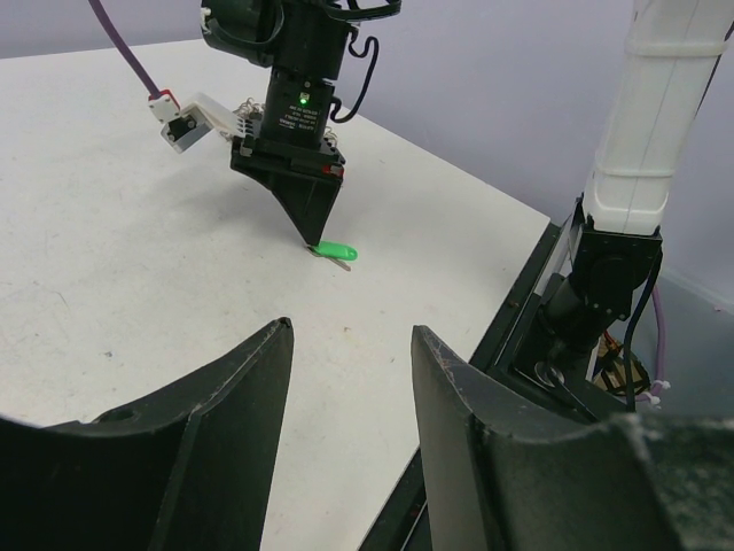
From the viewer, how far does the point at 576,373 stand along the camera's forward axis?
0.44m

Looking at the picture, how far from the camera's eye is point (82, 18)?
648 mm

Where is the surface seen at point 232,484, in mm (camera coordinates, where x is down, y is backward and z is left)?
(41, -89, 26)

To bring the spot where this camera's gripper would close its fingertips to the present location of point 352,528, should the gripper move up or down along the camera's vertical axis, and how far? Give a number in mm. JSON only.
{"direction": "down", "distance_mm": 142}

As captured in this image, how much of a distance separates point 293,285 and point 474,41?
0.49m

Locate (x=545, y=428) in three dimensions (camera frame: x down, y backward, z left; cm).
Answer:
(2.2, -6.8, -2.7)

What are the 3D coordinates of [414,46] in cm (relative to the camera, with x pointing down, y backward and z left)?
(-37.6, -72.0, -8.0)

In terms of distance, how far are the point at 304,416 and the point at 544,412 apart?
0.28 metres

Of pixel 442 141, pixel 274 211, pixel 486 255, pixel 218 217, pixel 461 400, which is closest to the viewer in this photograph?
pixel 461 400

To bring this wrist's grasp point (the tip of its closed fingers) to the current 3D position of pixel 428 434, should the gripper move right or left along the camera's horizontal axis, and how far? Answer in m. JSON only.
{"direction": "right", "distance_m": 0.021}

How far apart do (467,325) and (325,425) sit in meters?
0.19

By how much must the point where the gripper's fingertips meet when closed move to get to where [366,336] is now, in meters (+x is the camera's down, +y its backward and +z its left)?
(0.034, -0.261, -0.007)

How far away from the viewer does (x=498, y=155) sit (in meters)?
0.73

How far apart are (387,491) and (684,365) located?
1.338ft

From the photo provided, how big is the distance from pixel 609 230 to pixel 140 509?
1.327ft

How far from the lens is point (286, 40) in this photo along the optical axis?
352 mm

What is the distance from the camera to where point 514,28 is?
2.091 ft

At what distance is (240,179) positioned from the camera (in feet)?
1.75

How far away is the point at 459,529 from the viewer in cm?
7.5

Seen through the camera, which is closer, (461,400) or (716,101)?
(461,400)

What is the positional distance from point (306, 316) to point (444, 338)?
0.14 metres

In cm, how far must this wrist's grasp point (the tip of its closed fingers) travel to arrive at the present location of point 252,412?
5.2

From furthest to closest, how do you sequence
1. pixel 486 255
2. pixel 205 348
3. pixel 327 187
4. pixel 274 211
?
1. pixel 486 255
2. pixel 274 211
3. pixel 327 187
4. pixel 205 348

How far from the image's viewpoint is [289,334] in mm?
150

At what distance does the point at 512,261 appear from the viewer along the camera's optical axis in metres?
0.57

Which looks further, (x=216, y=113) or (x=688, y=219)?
(x=688, y=219)

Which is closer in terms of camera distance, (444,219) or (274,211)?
(274,211)
